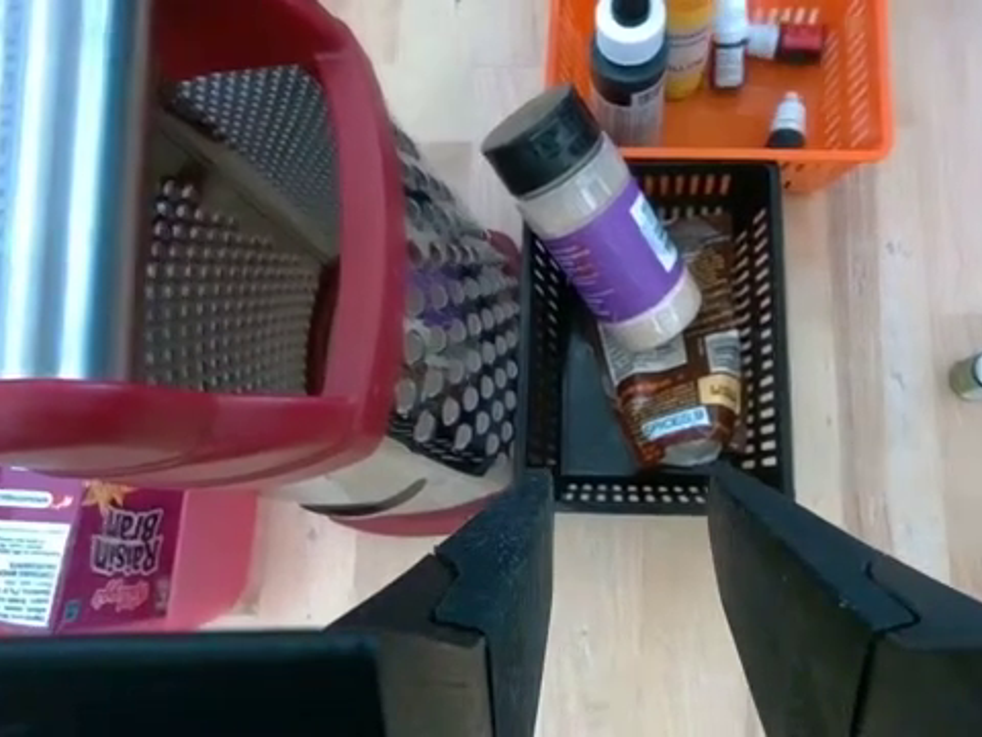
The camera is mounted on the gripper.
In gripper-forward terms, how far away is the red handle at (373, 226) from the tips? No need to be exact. 54 millimetres.
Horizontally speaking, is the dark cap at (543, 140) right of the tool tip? No.
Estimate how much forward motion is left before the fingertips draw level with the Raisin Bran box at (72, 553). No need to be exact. 116 millimetres.
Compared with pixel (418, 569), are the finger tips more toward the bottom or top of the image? Top.
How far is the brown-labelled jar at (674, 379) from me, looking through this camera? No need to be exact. 301 millimetres.
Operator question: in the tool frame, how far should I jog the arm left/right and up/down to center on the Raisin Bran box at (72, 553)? Left: 200 millimetres, down: 95 millimetres.
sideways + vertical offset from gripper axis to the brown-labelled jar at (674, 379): Right: 38 millimetres, down: 49 millimetres.
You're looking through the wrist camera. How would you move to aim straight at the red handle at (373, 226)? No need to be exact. Left: 53 millimetres, up: 36 millimetres.
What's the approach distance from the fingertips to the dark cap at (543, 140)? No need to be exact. 164 millimetres.
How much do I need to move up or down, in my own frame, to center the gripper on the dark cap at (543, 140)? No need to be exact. Up: 54 millimetres.
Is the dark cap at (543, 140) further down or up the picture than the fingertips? Up.
